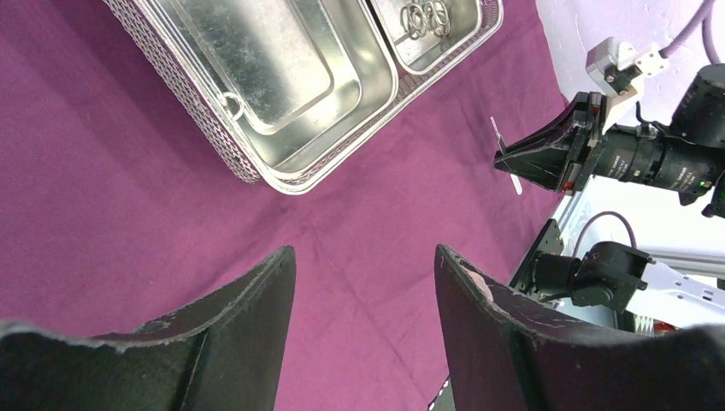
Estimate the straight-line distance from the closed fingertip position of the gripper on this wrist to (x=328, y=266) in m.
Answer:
0.21

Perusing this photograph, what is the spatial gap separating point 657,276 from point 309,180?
46.9cm

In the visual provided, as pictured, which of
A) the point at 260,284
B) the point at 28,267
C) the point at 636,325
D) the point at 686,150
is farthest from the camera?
the point at 636,325

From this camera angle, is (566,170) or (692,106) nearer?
(692,106)

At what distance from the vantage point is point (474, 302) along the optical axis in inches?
3.64

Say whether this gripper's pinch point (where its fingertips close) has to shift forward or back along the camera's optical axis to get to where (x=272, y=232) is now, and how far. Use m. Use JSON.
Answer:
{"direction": "forward", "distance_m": 0.162}

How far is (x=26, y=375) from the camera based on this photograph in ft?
0.12

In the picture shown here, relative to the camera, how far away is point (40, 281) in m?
0.22

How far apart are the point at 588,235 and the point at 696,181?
16.09 inches

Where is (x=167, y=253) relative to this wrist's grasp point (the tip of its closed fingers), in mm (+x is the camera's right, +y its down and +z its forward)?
(-141, 15, 112)

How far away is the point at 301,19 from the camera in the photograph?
318mm

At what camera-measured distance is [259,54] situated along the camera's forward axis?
0.29 metres

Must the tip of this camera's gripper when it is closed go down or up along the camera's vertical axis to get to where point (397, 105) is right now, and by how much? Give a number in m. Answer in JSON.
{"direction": "up", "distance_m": 0.104}

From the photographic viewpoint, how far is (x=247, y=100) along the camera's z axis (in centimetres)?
29.0

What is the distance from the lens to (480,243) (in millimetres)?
503

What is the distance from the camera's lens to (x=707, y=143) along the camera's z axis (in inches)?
13.18

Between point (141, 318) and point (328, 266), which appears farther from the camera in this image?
point (328, 266)

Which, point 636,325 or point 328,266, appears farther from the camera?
point 636,325

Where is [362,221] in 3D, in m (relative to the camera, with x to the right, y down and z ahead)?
(-0.006, 0.015, 0.373)

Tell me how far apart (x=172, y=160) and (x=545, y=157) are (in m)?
0.38

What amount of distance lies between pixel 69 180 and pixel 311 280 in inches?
7.57

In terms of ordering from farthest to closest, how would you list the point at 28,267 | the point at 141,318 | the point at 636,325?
the point at 636,325
the point at 141,318
the point at 28,267

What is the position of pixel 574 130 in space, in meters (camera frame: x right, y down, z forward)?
(0.206, -0.076, 0.368)

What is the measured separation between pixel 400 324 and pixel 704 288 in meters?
0.38

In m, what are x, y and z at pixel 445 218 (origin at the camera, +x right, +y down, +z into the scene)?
(0.094, 0.015, 0.454)

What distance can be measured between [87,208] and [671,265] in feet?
3.19

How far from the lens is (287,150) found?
1.029ft
